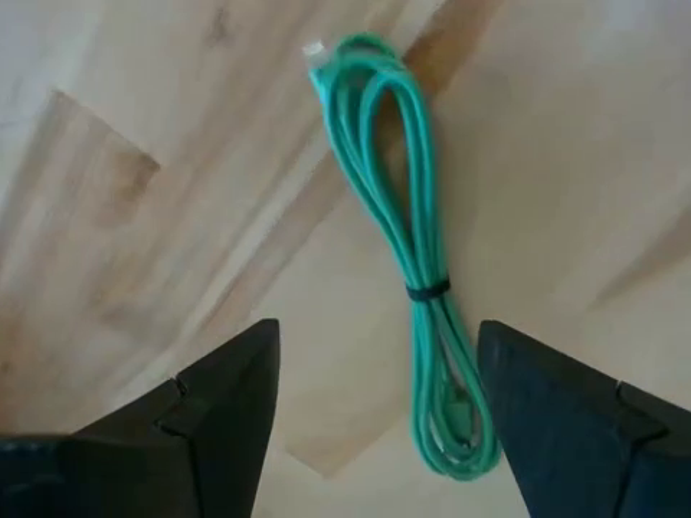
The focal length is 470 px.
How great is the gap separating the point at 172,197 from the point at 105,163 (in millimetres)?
26

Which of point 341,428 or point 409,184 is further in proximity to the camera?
point 341,428

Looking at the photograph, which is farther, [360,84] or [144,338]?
[144,338]

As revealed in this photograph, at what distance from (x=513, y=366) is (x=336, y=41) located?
110 mm

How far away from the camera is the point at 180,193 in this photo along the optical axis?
0.167 meters

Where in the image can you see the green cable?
(411, 259)

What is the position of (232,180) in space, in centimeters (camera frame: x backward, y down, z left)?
(-16.3, -2.8, 4.0)

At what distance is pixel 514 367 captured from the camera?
0.084 metres

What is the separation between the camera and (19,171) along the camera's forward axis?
0.557 feet

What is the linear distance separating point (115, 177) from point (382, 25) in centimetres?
10.6

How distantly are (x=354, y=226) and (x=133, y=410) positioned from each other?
0.370 ft

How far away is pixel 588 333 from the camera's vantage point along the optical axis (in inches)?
6.71

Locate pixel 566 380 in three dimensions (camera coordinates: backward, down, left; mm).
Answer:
(-74, 19, -35)

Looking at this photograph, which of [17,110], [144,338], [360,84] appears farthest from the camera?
[144,338]

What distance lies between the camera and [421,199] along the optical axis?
150 millimetres

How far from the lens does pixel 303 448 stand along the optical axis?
20.7 centimetres

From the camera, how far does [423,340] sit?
16.9cm

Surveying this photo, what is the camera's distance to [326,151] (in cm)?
15.6
